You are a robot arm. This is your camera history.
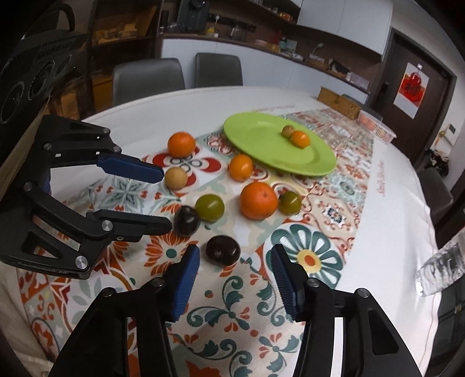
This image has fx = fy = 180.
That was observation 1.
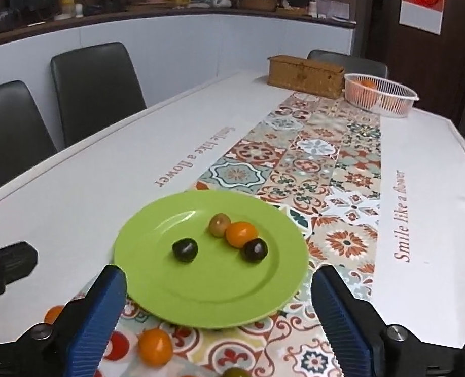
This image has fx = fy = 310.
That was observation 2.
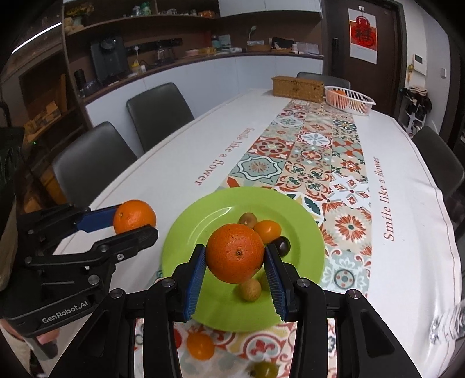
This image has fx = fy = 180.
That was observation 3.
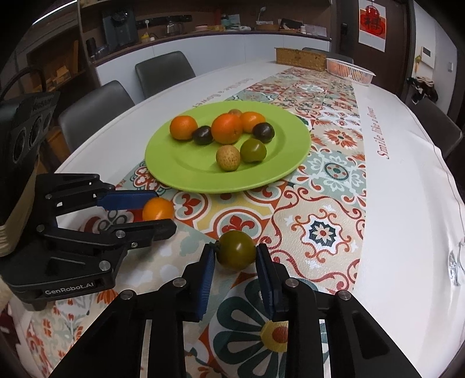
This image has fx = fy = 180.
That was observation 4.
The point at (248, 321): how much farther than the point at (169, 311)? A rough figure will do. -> ~0.05 metres
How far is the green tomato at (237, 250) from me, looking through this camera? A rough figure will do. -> ~0.10 metres
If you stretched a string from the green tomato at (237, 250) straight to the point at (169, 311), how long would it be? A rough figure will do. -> ~0.06 metres
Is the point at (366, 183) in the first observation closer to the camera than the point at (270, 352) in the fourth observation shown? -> No
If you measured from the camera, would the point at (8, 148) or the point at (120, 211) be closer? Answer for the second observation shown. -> The point at (120, 211)
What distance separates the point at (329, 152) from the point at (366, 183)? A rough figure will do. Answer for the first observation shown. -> ~0.11 metres
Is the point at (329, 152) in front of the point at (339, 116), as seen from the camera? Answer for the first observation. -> Yes
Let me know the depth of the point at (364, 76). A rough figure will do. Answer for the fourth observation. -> ~0.50 metres
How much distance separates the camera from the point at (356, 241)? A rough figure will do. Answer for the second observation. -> ~0.39 metres
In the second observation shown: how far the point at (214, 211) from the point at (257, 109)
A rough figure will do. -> ~0.47 metres
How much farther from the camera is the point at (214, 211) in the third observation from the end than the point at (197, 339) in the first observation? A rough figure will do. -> 0.31 metres
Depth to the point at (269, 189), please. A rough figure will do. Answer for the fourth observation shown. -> ~0.18 metres
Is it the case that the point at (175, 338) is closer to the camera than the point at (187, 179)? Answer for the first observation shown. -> Yes
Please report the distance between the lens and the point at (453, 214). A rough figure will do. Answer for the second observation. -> ~0.45 metres
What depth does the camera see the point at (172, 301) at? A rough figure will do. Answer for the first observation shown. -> ~0.07 metres
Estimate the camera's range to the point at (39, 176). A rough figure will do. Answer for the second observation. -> ~0.48 metres
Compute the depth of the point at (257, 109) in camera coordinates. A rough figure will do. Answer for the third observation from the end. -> ~0.80 metres
